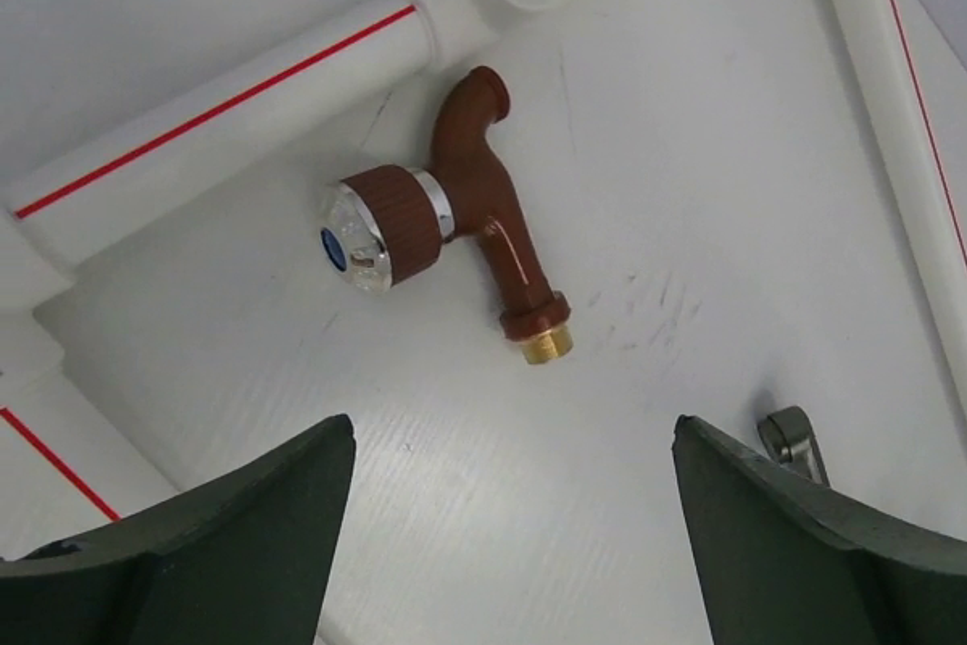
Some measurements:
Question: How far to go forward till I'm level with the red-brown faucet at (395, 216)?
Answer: About 7.9 centimeters, forward only.

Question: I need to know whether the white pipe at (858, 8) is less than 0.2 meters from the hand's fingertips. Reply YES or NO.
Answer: NO

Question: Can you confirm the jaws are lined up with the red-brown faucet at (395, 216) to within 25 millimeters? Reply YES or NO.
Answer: NO

